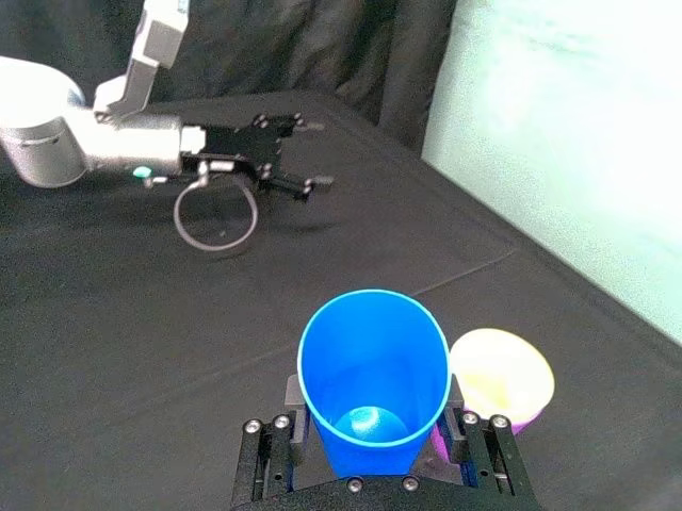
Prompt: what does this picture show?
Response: a black gripper holds a blue cup next to a purple cup with a pale yellow inside, with another robot arm over the same dark surface.

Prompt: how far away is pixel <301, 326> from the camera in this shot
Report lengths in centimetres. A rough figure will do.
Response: 40 centimeters

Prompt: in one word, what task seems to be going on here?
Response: stacking

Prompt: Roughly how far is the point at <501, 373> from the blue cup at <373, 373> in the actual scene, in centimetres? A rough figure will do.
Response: 11 centimeters

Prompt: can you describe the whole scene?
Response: a gripper at the bottom of the view has a blue cup between its fingers, and a purple cup with a bright, yellowish inside is just to the right. a silver and white robot arm with its own black gripper reaches in from the left, with a thin cable looping below it. the surface is covered in dark cloth, with a dark curtain behind and a pale greenish-white area on the right.

